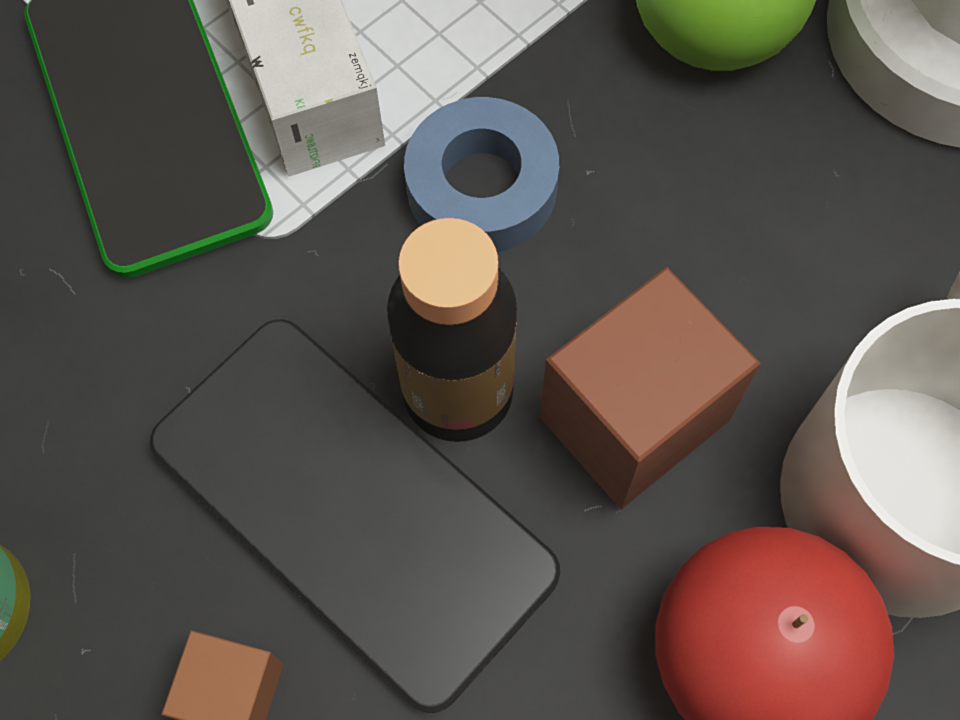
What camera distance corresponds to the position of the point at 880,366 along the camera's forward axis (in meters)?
0.44

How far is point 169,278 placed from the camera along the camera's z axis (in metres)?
0.49

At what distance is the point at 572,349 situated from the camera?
0.41 meters

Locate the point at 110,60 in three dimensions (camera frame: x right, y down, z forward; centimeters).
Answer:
(-15.6, -12.7, 52.1)

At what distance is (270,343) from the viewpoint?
1.557 feet

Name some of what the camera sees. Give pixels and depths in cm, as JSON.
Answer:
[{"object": "phone", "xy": [357, 513], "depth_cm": 44.9}]

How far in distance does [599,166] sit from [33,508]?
0.26 metres

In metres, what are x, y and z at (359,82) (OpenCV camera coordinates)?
(-0.046, -0.107, 0.474)

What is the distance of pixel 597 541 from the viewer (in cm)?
45.3

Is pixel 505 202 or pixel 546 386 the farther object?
pixel 505 202

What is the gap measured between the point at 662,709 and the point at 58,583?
22.2 centimetres

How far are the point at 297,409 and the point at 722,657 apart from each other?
18.3 cm

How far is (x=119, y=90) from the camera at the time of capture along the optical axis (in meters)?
0.52

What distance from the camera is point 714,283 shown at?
49.1 cm

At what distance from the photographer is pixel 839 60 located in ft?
1.71

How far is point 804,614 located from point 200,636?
7.74 inches

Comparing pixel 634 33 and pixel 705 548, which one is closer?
pixel 705 548

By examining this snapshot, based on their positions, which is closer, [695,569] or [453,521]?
[695,569]
